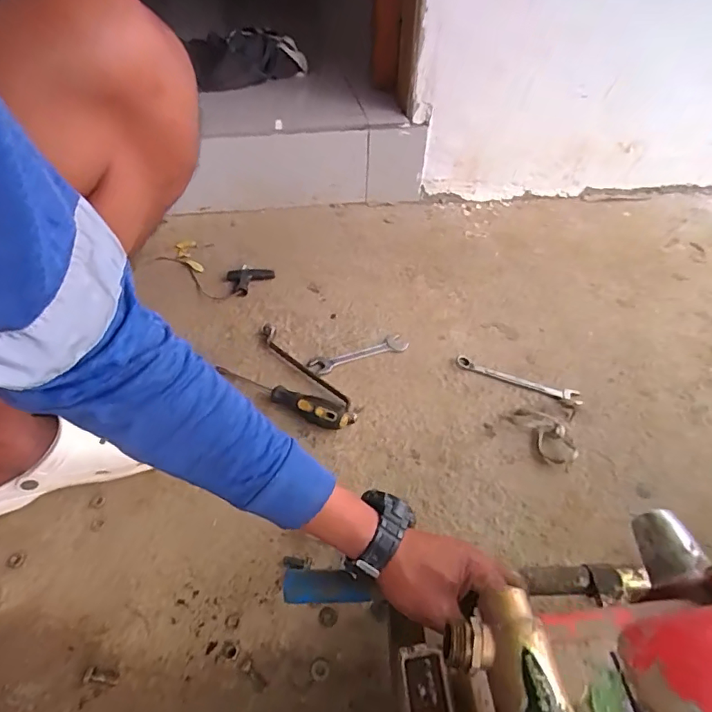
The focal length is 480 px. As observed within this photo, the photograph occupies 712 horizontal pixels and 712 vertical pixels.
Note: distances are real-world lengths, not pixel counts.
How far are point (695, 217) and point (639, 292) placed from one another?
0.416 meters

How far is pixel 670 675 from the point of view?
26.3cm

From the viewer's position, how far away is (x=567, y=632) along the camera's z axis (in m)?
0.280

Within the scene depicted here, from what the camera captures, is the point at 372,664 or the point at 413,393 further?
the point at 413,393

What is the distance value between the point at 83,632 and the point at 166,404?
29.2 cm

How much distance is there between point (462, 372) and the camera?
712 mm

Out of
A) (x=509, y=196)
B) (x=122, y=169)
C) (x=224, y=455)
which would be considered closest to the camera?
(x=122, y=169)

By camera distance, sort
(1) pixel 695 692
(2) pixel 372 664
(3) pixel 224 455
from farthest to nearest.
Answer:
(2) pixel 372 664
(3) pixel 224 455
(1) pixel 695 692

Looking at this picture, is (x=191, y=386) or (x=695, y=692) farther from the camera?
(x=191, y=386)

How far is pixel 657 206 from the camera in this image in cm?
114.7

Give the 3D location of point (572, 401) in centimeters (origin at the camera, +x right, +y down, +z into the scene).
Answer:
(30.7, 6.5, 68.3)

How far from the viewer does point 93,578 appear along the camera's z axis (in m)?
0.500

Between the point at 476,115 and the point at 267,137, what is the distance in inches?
17.04

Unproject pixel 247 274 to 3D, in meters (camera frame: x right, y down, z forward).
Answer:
(-0.183, -0.137, 0.811)

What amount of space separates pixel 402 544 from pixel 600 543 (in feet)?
0.965

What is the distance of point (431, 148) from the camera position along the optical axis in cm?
96.6

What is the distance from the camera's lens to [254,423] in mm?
375

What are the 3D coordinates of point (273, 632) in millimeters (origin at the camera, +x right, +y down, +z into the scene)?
(-81, 273, 474)

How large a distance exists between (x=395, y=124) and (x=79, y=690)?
3.094ft

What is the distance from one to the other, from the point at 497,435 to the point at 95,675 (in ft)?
1.660

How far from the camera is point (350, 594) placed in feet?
1.419

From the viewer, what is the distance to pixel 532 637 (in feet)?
0.695

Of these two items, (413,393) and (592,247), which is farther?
(592,247)
